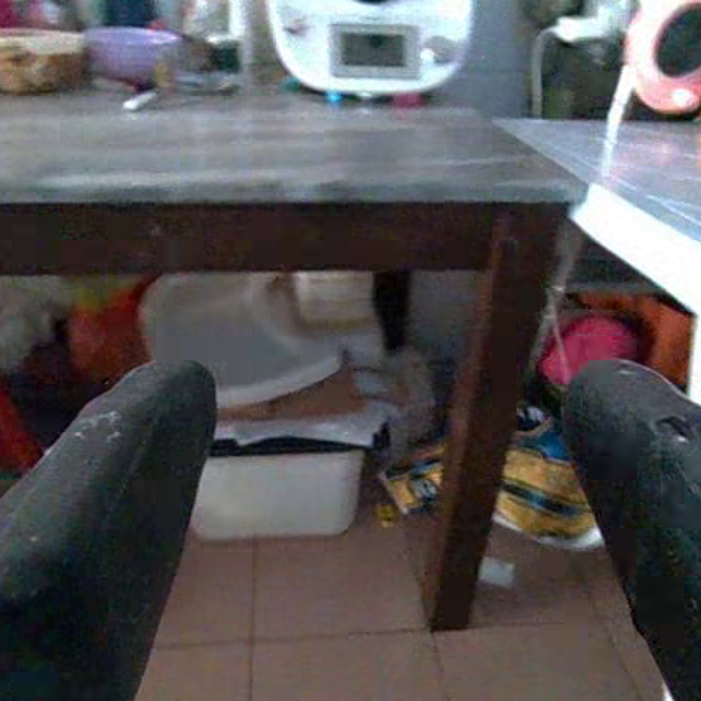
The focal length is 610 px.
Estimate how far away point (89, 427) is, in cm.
7.2
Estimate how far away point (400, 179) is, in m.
0.516
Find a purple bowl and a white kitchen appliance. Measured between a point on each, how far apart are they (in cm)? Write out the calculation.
Purple bowl: pixel (126, 53), depth ≈ 84.4 cm
White kitchen appliance: pixel (364, 48), depth ≈ 80.6 cm
Gap across the image ≈ 33.0 cm
Depth gap = 84.4 - 80.6 = 3.8 cm
Straight-line distance = sqrt(gap across the image^2 + depth gap^2) = sqrt(33.0^2 + 3.8^2) = 33.2 cm
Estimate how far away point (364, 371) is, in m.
1.045
